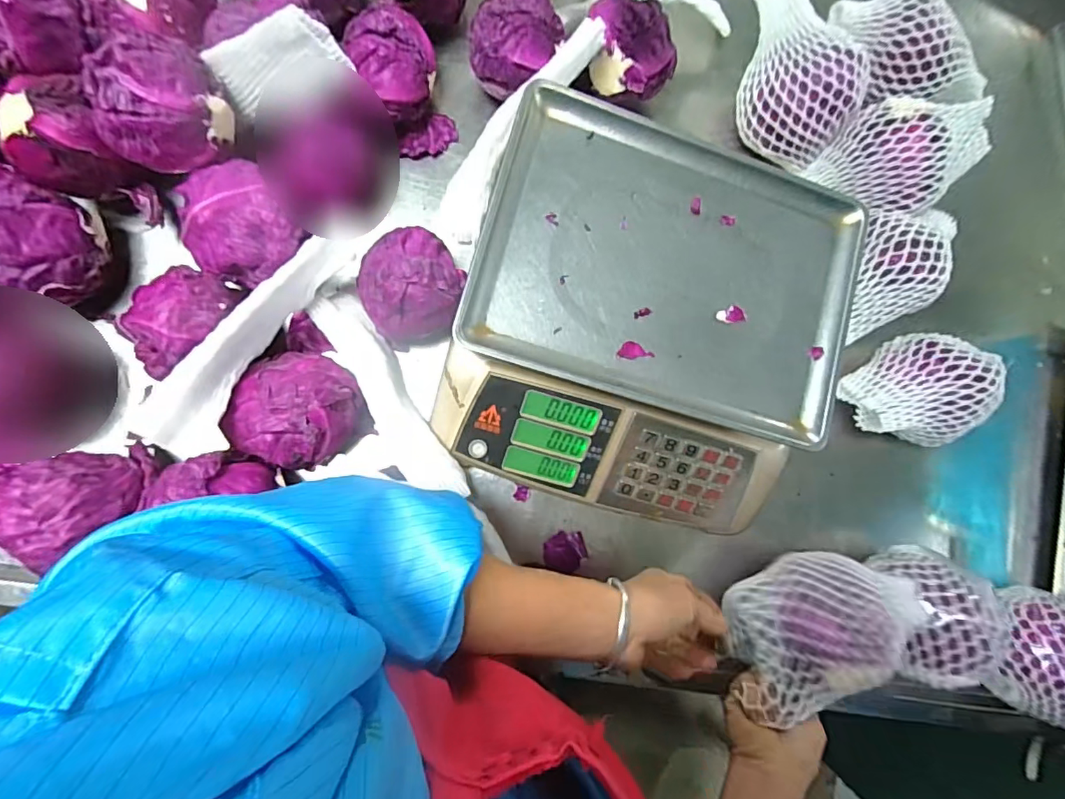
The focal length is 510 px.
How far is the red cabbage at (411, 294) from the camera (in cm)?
47.6
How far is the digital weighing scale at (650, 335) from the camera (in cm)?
47.9
